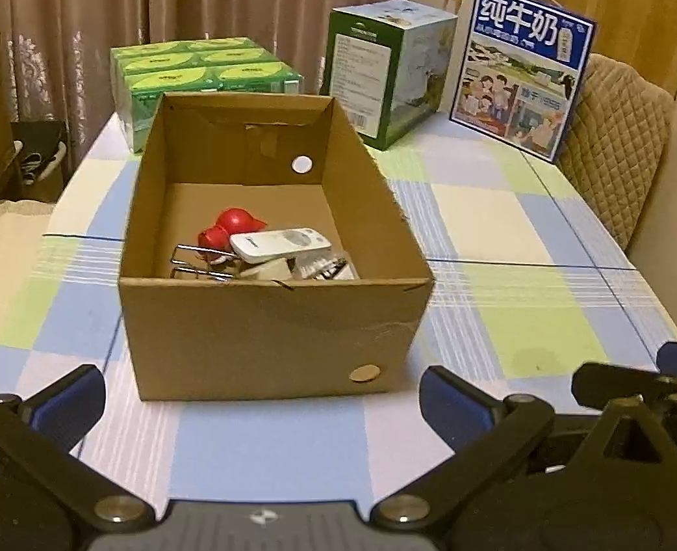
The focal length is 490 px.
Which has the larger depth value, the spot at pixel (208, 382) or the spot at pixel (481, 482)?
The spot at pixel (208, 382) is further.
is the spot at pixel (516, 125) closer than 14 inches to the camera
No
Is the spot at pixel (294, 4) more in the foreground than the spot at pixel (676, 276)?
No
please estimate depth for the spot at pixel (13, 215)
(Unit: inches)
It's roughly 35.0 inches from the lens.
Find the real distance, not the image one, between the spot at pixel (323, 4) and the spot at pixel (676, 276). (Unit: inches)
About 52.9 inches, straight-line.
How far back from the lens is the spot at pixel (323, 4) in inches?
56.9 inches, roughly.
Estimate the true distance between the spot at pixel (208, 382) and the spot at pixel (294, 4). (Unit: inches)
About 58.4 inches.
